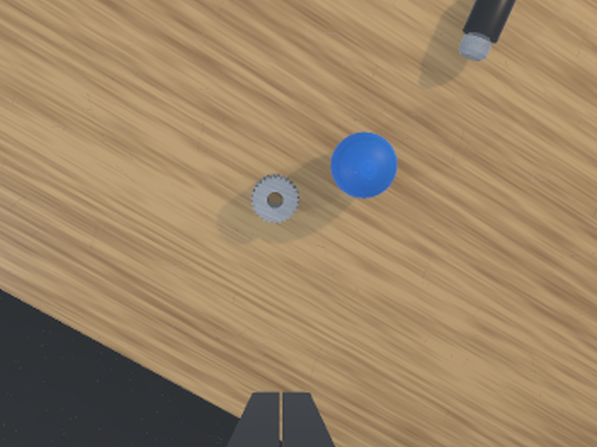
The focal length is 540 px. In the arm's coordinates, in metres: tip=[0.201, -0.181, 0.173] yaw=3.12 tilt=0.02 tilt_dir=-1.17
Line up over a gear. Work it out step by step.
Gear: at (267, 206)
Going straight down, the gripper lands at: (284, 214)
Error right in the image ≈ -0.011 m
Error up in the image ≈ 0.005 m
Image right, in the arm's axes = (cos(yaw), sin(yaw)) = (cos(3.12), sin(3.12)) = (-1.000, 0.022)
Image up, in the arm's axes = (-sin(yaw), cos(yaw)) = (-0.022, -1.000)
Move = error right × image right + error up × image up = -0.011 × (-1.000, 0.022) + 0.005 × (-0.022, -1.000) = (0.011, -0.005) m
New position = tip + move = (0.201, -0.181) + (0.011, -0.005) = (0.212, -0.186) m
Distance to move = √(0.011² + (-0.005)²) = 0.012 m
Lined up before moving (within 0.02 m)? 0.012 < 0.02, so yes
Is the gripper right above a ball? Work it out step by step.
Ball: at (363, 165)
Going straight down, the gripper lands at: (284, 214)
Error right in the image ≈ 0.047 m
Error up in the image ≈ 0.035 m
Image right, in the arm's axes = (cos(yaw), sin(yaw)) = (cos(3.12), sin(3.12)) = (-1.000, 0.022)
Image up, in the arm's axes = (-sin(yaw), cos(yaw)) = (-0.022, -1.000)
Move = error right × image right + error up × image up = 0.047 × (-1.000, 0.022) + 0.035 × (-0.022, -1.000) = (-0.048, -0.034) m
New position = tip + move = (0.201, -0.181) + (-0.048, -0.034) = (0.153, -0.215) m
Distance to move = √((-0.048)² + (-0.034)²) = 0.059 m
Lined up (within 0.02 m)? 0.059 ≥ 0.02, so no
